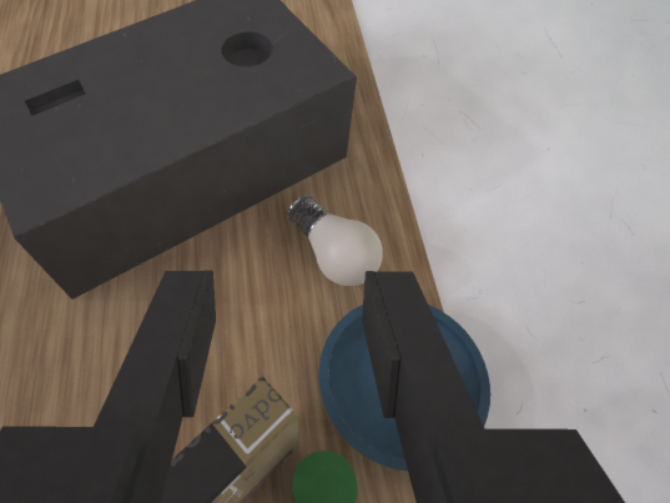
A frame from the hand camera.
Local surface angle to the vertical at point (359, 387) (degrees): 90 deg
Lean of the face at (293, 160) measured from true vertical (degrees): 0 deg
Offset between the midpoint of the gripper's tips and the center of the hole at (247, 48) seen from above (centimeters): 12.4 cm
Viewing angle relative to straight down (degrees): 28 deg
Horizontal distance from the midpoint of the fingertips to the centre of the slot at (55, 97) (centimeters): 13.3 cm
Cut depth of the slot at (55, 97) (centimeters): 0.6 cm
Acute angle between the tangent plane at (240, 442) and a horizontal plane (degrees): 0 deg
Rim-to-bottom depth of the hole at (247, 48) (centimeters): 0.9 cm
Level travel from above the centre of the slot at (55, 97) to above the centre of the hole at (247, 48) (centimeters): 7.9 cm
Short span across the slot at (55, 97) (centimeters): 1.0 cm
